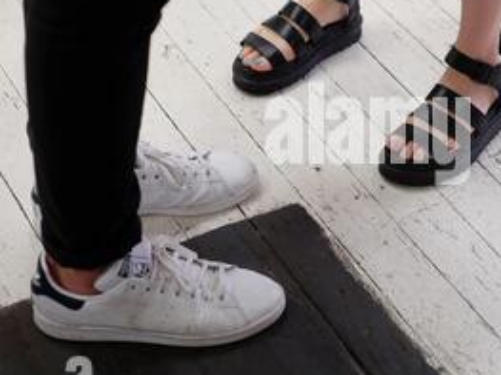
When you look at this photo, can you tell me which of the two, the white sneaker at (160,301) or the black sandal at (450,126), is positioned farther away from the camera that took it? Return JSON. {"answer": "black sandal"}
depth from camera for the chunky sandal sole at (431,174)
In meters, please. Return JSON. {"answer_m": 1.61}
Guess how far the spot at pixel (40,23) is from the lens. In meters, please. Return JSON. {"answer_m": 1.16}
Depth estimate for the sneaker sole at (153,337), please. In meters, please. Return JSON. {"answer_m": 1.41}
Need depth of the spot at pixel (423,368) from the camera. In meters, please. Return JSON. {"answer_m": 1.43}
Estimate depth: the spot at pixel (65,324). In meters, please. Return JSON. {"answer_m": 1.40}
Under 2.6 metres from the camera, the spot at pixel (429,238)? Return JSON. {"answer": true}
